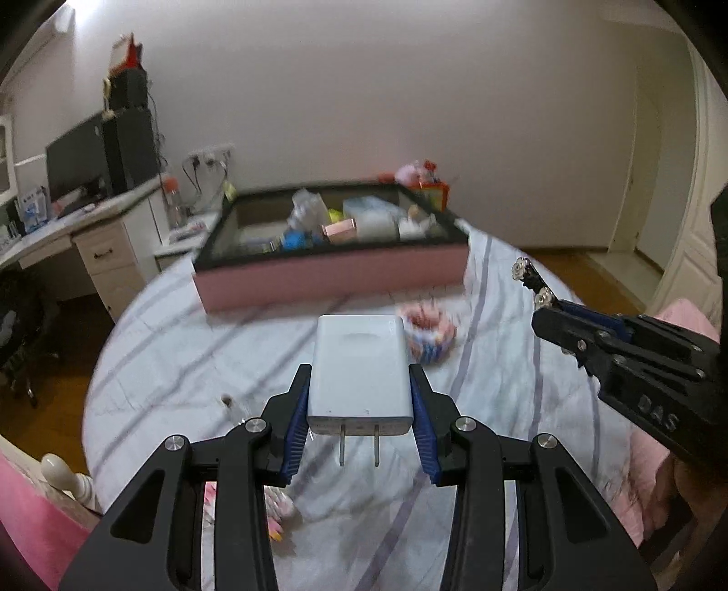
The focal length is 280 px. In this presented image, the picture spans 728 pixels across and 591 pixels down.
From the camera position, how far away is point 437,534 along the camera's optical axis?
0.344 feet

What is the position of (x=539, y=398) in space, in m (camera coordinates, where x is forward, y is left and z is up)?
(0.171, -0.139, -0.076)

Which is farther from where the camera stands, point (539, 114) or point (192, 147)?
point (539, 114)

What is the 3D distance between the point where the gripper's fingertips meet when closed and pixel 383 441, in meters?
0.060

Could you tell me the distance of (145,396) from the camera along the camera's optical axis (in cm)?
16.6

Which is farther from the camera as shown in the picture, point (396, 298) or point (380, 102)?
point (380, 102)

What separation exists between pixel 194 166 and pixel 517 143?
1900 mm

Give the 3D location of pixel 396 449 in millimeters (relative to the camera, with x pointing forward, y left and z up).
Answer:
(151, -23, -91)

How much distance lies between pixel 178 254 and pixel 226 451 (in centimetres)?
120.6

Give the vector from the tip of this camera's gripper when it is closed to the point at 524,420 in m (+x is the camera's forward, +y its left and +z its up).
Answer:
(0.029, -0.118, -0.051)

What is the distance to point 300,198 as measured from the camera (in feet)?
1.227

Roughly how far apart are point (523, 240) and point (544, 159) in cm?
65.8

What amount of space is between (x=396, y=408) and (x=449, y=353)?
0.453 feet

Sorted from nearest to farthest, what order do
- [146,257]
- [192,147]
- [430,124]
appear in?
1. [146,257]
2. [192,147]
3. [430,124]

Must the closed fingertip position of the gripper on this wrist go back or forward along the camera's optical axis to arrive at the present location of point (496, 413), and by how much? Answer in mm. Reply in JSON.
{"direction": "forward", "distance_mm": 37}

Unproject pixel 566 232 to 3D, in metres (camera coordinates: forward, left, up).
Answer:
(1.909, -1.831, 0.593)

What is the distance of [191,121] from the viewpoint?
98.0cm

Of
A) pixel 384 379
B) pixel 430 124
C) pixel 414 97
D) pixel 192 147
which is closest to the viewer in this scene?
pixel 384 379

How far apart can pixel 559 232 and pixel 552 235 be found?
10.5 cm

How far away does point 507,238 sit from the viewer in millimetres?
1813

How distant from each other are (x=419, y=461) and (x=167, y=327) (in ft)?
0.828

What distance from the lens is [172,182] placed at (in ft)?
3.414

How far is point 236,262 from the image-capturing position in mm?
233

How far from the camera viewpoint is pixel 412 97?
115.7 cm

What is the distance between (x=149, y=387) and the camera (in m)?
0.174

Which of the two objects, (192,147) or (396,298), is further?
(192,147)

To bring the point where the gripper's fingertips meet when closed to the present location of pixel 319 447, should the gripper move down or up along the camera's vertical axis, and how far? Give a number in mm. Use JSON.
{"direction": "down", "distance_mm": 55}
